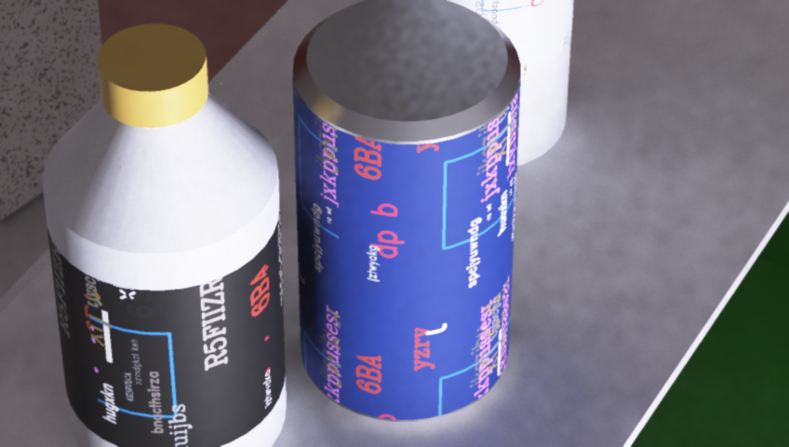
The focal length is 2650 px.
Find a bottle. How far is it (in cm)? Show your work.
Position in the image: (167, 257)
Edges: (48, 240), (280, 232)
Size in pixels = √((280 - 48)² + (240 - 232)²) = 232 px
True size ≈ 6.7 cm
Distance from the camera = focal length × true size / size in pixels = 2650 × 6.7 / 232 = 76.5 cm
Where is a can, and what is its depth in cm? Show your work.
Position in the image: (406, 205)
Edges: (297, 210), (514, 210)
Size in pixels = 514 - 297 = 217 px
True size ≈ 6.5 cm
Distance from the camera = focal length × true size / size in pixels = 2650 × 6.5 / 217 = 79.4 cm
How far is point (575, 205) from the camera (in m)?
0.897
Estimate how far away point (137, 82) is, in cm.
72.4
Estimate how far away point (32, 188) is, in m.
2.611
